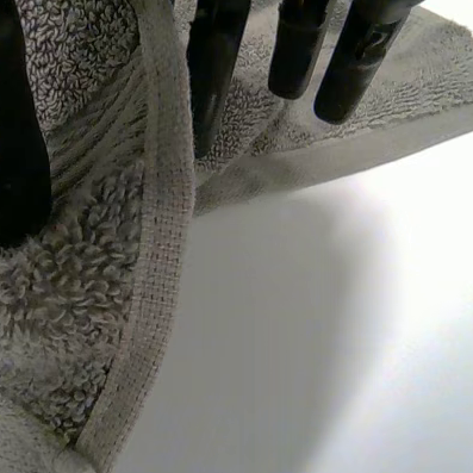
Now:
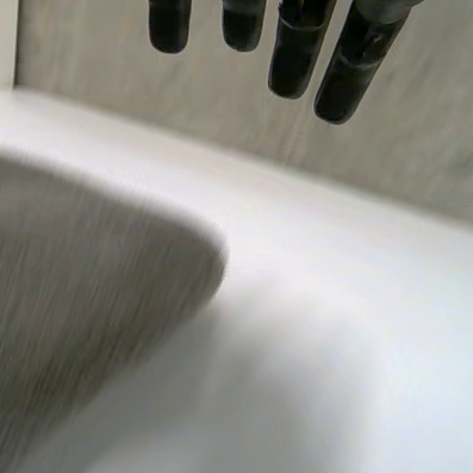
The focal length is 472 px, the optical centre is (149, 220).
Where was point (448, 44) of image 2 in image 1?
out of view
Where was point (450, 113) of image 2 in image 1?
out of view
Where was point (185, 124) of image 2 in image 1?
out of view
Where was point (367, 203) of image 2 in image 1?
out of view
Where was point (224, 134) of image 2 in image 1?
out of view
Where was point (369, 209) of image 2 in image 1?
out of view
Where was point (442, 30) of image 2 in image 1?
out of view
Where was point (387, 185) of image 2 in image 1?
out of view
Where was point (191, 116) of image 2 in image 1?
out of view
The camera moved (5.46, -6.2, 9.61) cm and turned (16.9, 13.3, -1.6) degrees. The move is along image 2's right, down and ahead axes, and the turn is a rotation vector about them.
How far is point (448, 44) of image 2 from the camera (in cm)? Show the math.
Same point in image 1: out of view, so can't triangulate
Depth ≈ 51.5 cm
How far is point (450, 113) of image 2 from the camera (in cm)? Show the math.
Same point in image 1: out of view, so can't triangulate
Depth ≈ 52.8 cm
